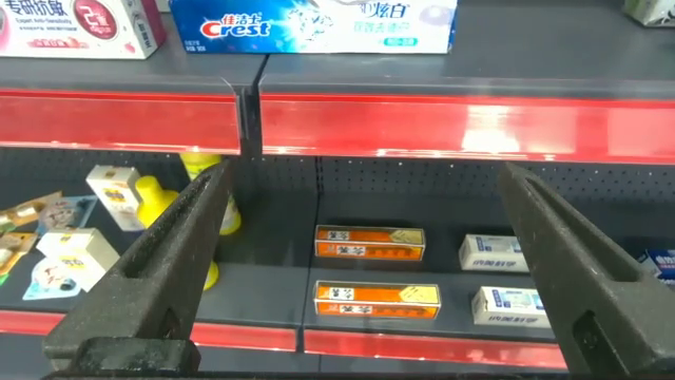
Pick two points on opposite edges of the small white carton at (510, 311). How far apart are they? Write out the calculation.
True size ~ 5.7 cm
Edges: (510, 325), (512, 288)
Apparent size = sqrt((512 - 510)**2 + (325 - 288)**2) = 37 px
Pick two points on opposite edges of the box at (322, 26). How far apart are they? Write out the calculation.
True size ~ 19.9 cm
Edges: (177, 26), (452, 26)
Apparent size = 452 - 177 = 275 px
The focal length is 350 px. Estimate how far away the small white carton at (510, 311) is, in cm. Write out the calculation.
Depth = focal length * true size / apparent size = 350 * 5.7 / 37 = 53.9 cm
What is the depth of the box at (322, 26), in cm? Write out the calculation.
Depth = focal length * true size / apparent size = 350 * 19.9 / 275 = 25.3 cm
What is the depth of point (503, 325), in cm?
52.8
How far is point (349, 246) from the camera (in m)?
0.60
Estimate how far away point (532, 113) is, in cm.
22.1
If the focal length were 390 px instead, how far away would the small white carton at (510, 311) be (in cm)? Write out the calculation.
Depth = focal length * true size / apparent size = 390 * 5.7 / 37 = 60.1 cm
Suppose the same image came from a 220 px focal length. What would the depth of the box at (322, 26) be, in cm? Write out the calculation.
Depth = focal length * true size / apparent size = 220 * 19.9 / 275 = 15.9 cm
